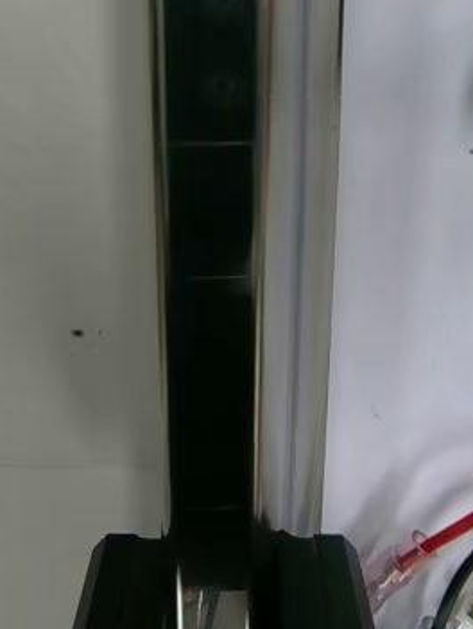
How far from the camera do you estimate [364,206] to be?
102mm

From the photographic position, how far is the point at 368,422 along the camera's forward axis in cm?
11.8

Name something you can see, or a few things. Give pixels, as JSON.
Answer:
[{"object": "metal tray", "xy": [212, 90]}]

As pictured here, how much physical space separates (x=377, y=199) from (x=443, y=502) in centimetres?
5.5

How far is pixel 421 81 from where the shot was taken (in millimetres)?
94

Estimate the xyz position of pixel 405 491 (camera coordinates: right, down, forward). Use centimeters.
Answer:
(2.8, 2.9, 12.4)

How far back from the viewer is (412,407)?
117 millimetres

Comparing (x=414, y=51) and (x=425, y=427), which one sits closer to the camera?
(x=414, y=51)

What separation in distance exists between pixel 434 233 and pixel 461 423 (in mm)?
33

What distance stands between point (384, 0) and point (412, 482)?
0.255 ft

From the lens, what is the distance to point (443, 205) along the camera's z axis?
102 mm

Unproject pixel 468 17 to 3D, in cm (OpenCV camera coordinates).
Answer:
(3.1, -4.0, 9.1)

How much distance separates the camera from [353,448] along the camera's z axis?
0.12 m

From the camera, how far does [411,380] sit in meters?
0.12

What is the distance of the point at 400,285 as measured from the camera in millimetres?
108

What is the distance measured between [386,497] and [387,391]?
2.1 cm
